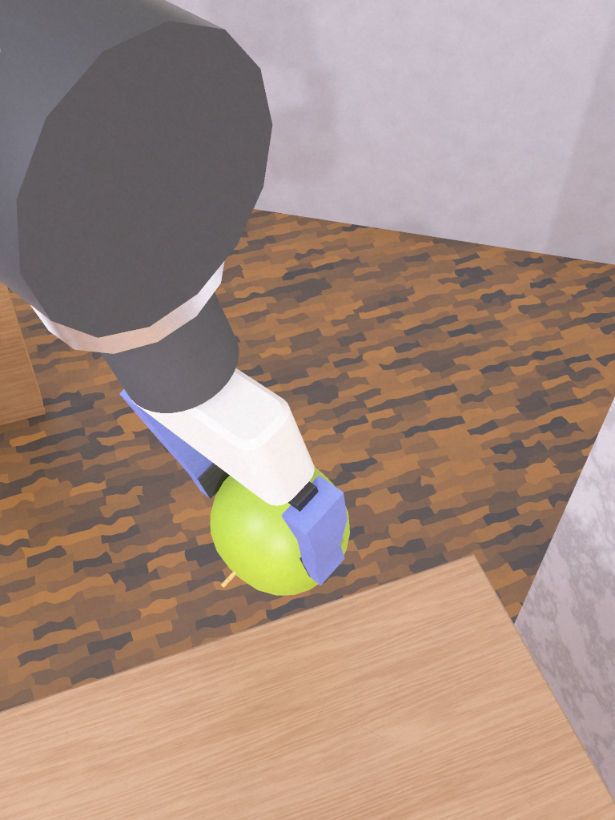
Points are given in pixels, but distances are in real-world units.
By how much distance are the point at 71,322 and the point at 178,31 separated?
3.35 inches

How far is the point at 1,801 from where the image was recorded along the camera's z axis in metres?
0.498

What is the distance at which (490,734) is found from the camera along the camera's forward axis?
52.9cm

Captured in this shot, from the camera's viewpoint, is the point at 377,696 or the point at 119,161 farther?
the point at 377,696

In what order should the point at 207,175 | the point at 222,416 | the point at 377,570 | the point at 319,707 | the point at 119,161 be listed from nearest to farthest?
the point at 119,161 < the point at 207,175 < the point at 222,416 < the point at 319,707 < the point at 377,570

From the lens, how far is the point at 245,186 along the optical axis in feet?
0.927

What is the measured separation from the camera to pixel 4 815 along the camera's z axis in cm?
49.3

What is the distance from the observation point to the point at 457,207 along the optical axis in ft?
7.241

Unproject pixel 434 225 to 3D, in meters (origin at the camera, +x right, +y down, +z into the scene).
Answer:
(0.326, -0.475, 2.262)

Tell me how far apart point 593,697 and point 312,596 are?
0.583 metres

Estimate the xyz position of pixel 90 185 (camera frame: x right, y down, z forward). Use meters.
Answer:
(-0.057, -0.059, 0.232)

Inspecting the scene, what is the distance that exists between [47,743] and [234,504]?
193 millimetres

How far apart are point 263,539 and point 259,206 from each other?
1976 millimetres

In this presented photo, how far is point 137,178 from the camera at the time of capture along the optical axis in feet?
0.799

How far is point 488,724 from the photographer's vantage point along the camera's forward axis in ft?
1.749

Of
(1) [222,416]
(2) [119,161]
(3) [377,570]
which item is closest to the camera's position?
(2) [119,161]

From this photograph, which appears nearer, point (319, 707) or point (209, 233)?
point (209, 233)

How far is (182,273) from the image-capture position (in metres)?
0.282

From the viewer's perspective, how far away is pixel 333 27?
1.927 meters

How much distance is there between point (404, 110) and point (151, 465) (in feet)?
3.294

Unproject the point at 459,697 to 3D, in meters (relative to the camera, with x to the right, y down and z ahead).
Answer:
(0.094, 0.178, 0.543)

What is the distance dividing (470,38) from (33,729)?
69.02 inches
